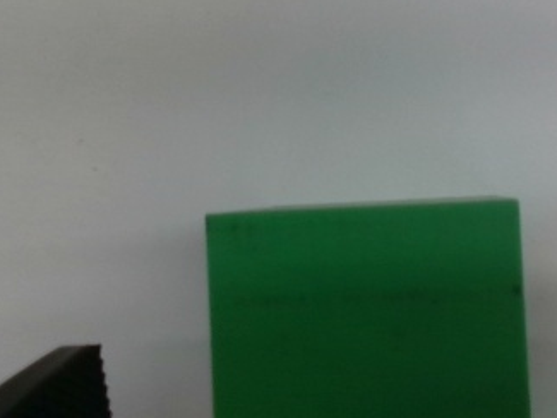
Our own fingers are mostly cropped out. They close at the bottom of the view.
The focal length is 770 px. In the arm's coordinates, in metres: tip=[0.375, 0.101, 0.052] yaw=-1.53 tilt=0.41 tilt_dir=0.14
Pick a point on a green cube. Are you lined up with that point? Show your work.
Green cube: at (365, 345)
Where the gripper would land: (410, 405)
Gap right in the picture ≈ -0.007 m
Gap up in the picture ≈ 0.009 m
Picture right, in the arm's axes = (cos(yaw), sin(yaw)) = (cos(-1.53), sin(-1.53)) = (0.041, -0.999)
Picture up, in the arm's axes = (-sin(yaw), cos(yaw)) = (0.999, 0.041)
Move = gap right × picture right + gap up × picture up = -0.007 × (0.041, -0.999) + 0.009 × (0.999, 0.041) = (0.009, 0.007) m
Goal = tip + move = (0.375, 0.101) + (0.009, 0.007) = (0.384, 0.108) m
Distance to move = √(0.009² + 0.007²) = 0.011 m
Lined up (within 0.02 m)? 0.011 < 0.02, so yes
